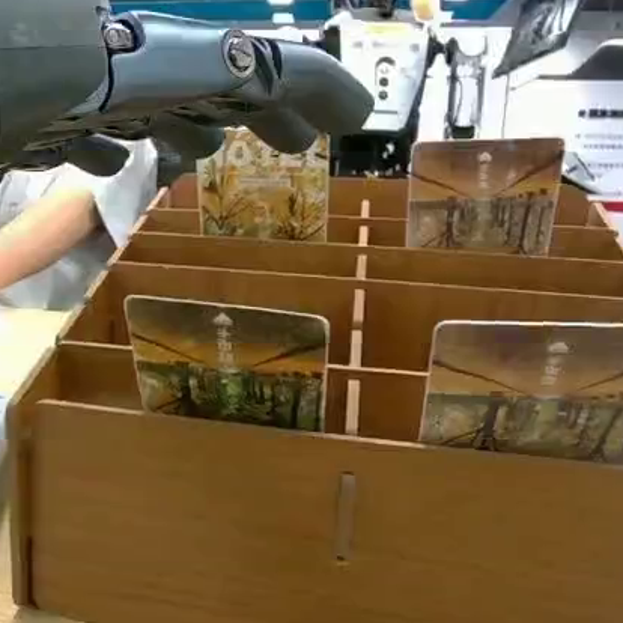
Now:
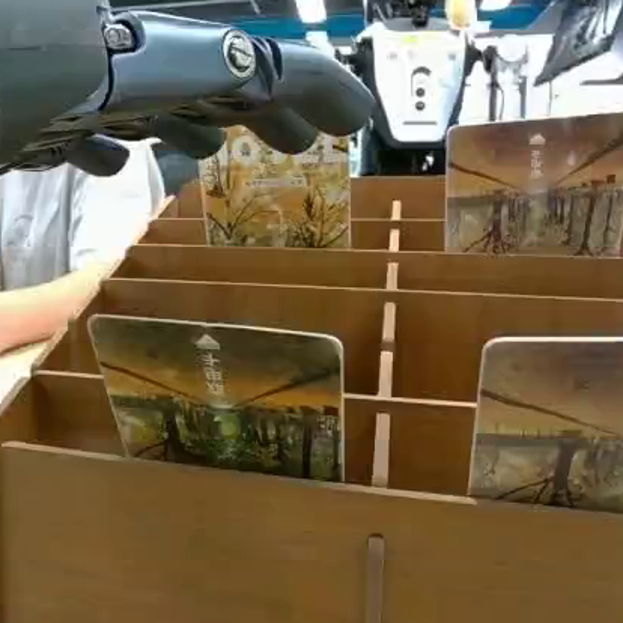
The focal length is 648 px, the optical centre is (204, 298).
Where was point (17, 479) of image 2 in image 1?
[51, 430]
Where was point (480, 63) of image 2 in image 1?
[442, 56]
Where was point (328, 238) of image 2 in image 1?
[307, 232]
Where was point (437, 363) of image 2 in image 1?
[396, 339]
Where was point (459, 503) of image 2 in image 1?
[412, 447]
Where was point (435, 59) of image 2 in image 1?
[399, 50]
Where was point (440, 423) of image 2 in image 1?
[399, 387]
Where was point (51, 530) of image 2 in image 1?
[81, 472]
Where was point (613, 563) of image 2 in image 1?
[524, 492]
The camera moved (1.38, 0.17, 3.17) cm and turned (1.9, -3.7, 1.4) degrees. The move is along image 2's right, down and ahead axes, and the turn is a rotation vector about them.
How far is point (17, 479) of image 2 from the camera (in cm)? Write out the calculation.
In image 1: (51, 430)
Lens distortion: small
Corrected for the turn = (51, 430) rotated by (-1.9, 3.7, -1.4) degrees = (97, 454)
Shift in x = 97 - 17 = 80 px
Pixels from centre = 97 - 204 = -107 px
Depth = (focal length × move right - pixels from centre × move ahead) / shift = (648 × 1.38 - (-107) × 3.17) / 80 = (894.24 - (-339.19)) / 80 = 1233.43 / 80 = 15.4 cm
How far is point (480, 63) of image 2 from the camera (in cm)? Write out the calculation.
In image 1: (442, 56)
Lens distortion: small
Corrected for the turn = (442, 56) rotated by (-1.9, 3.7, -1.4) degrees = (482, 68)
Shift in y = 68 - 63 = 5 px, too small to triangulate
Depth by eye ≈ 179.0 cm
